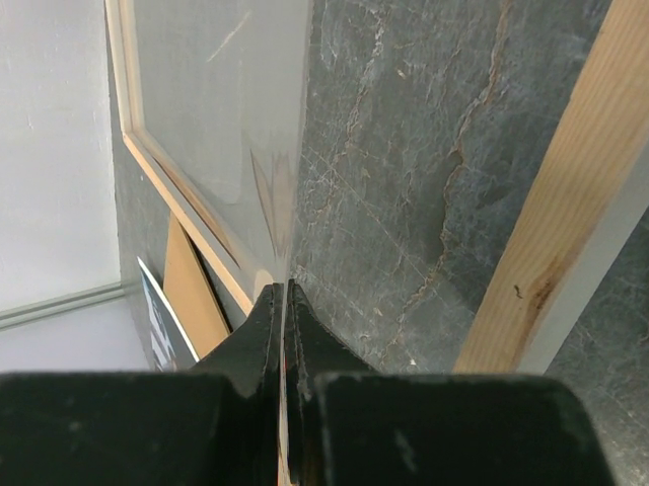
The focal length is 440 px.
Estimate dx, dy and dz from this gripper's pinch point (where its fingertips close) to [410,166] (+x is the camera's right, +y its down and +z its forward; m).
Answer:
(0.043, -0.043, 0.003)

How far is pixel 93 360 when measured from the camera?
851 millimetres

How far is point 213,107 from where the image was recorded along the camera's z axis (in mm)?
278

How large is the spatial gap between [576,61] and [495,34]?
0.023m

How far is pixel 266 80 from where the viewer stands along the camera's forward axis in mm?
216

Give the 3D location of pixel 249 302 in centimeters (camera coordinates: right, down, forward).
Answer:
(-4.3, 3.3, 24.5)

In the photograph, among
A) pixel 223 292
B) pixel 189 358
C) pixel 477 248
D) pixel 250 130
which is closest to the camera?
pixel 477 248

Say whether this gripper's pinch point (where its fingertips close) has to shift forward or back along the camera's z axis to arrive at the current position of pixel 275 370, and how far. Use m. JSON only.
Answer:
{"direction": "back", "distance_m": 0.069}

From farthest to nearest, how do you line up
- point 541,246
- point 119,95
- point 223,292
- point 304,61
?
1. point 119,95
2. point 223,292
3. point 304,61
4. point 541,246

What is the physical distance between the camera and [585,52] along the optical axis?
101 millimetres

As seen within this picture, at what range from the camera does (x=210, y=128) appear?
289 mm

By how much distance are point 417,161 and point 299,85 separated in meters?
0.075

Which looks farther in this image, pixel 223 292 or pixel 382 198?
pixel 223 292

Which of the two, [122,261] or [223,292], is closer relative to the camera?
[223,292]

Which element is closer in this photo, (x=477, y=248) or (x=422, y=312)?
(x=477, y=248)

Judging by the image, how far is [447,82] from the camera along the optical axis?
132 millimetres

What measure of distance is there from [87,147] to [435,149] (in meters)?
0.640

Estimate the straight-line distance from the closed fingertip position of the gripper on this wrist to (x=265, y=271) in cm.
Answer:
11.5

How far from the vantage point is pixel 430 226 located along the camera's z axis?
150 mm

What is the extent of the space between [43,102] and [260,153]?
1.569 ft

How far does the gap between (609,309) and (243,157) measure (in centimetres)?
19.8

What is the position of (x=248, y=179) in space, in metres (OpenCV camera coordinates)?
(-0.045, -0.038, 0.257)

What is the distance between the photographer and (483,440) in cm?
3.2

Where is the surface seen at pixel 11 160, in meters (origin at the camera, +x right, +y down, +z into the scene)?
(-0.449, -0.119, 0.590)

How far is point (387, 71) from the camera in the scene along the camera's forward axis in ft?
0.491

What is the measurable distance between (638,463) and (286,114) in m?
0.177

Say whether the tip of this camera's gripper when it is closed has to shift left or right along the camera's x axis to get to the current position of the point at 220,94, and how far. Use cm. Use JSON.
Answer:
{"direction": "left", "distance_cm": 5.0}
